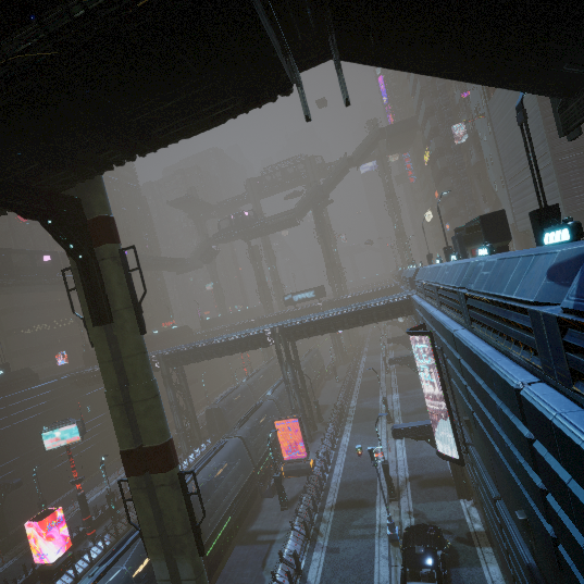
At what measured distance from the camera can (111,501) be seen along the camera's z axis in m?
28.2

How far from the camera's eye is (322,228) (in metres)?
69.5

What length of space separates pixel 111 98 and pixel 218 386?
68.5 m

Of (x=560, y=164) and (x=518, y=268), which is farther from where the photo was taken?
(x=560, y=164)

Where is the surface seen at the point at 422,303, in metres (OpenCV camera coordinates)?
(8.25, 0.81, 22.03)

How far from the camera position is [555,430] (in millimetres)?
4830

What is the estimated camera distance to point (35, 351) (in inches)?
1961

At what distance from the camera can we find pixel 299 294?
6120 centimetres

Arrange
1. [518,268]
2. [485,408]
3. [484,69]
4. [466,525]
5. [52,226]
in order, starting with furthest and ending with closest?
1. [466,525]
2. [52,226]
3. [485,408]
4. [484,69]
5. [518,268]

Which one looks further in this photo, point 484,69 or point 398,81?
point 398,81

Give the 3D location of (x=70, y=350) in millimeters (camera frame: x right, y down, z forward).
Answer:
(-34344, 9205, 53511)

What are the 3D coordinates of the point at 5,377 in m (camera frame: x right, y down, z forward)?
(-29.01, 8.79, 34.96)

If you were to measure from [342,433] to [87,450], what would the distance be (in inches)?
1182

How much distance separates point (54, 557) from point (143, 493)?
1800 centimetres

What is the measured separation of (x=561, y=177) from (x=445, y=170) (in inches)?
1147

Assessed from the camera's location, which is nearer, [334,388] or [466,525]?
[466,525]

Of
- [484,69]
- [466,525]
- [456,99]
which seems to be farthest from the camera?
[456,99]

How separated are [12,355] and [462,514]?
2219 inches

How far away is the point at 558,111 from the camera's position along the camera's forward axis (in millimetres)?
9174

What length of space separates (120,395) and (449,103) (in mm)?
50618

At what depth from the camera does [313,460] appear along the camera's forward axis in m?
27.6

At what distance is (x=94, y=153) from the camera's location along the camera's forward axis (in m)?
10.8

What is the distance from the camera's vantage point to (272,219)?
68.5 metres
